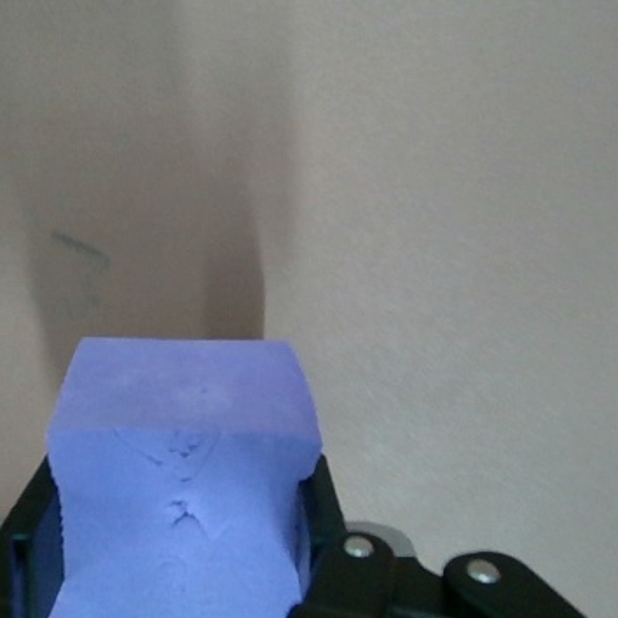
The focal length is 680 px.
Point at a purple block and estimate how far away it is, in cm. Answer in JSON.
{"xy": [184, 442], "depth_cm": 13.7}
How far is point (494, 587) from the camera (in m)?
0.103
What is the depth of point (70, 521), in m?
0.139
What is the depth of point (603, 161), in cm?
20.4
